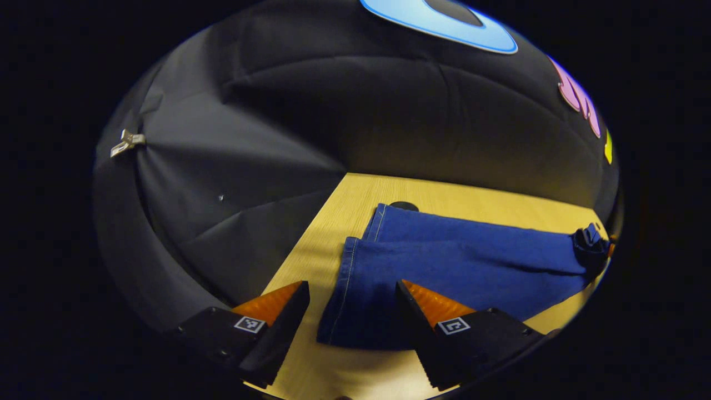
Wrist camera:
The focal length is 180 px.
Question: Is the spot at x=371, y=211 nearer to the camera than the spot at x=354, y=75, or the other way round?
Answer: The spot at x=354, y=75.

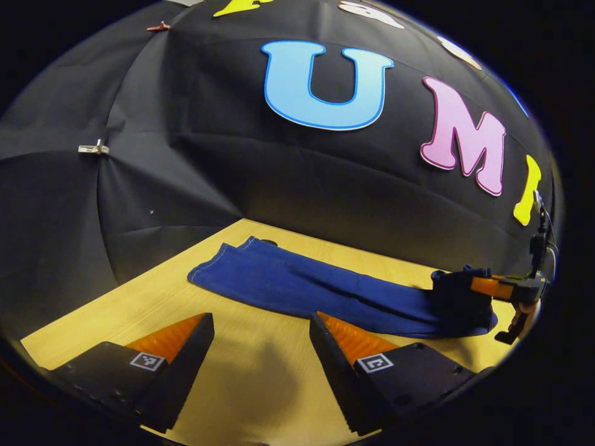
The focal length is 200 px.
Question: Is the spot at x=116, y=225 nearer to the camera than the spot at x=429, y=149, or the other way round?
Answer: The spot at x=429, y=149.

